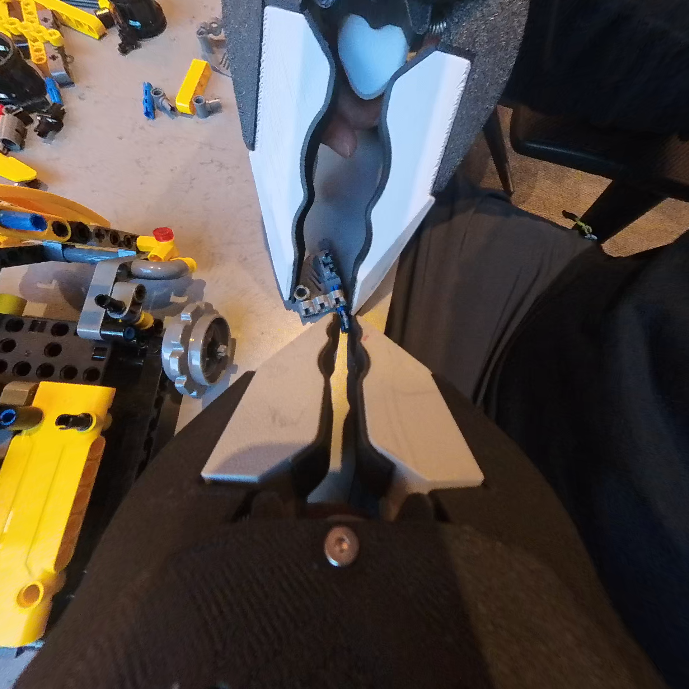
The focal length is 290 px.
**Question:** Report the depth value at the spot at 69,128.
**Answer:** 169mm.

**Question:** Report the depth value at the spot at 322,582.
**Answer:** 46mm.

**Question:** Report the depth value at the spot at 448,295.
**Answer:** 261mm.

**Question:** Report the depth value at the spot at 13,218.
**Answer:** 78mm.

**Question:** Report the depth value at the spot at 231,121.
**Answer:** 182mm.

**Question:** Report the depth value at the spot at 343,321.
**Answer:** 144mm.

